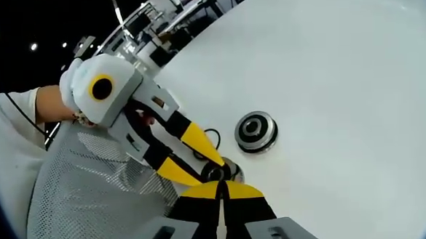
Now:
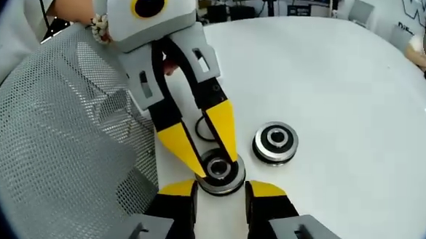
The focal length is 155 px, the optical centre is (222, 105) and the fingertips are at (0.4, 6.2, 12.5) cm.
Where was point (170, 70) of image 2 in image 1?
[151, 119]
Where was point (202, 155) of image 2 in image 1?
[201, 173]
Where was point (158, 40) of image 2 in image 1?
[126, 105]
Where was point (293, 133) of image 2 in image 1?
[264, 116]
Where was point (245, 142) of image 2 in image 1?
[232, 142]
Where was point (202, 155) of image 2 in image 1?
[201, 172]
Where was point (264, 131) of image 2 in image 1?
[240, 127]
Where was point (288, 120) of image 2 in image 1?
[257, 107]
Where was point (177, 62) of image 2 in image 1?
[149, 112]
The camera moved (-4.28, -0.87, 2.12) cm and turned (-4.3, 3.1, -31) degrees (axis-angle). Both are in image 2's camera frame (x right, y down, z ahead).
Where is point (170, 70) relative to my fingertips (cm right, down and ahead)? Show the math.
Match in image 1: (151, 119)
Lens distortion: too large to triangulate
Estimated depth ≈ 17.6 cm
Right of the camera ≈ -6.2 cm
Down from the camera ≈ -4.2 cm
Offset = (right, down, depth) - fingertips = (-6.2, -4.2, 17.6) - (0.4, 6.2, 12.5) = (-6.6, -10.4, 5.1) cm
Between the fingers? no
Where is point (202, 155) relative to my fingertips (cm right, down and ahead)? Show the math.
Match in image 1: (201, 173)
Lens distortion: too large to triangulate
Estimated depth ≈ 13.2 cm
Right of the camera ≈ -1.8 cm
Down from the camera ≈ 4.5 cm
Offset = (right, down, depth) - fingertips = (-1.8, 4.5, 13.2) - (0.4, 6.2, 12.5) = (-2.2, -1.7, 0.7) cm
Between the fingers? maybe
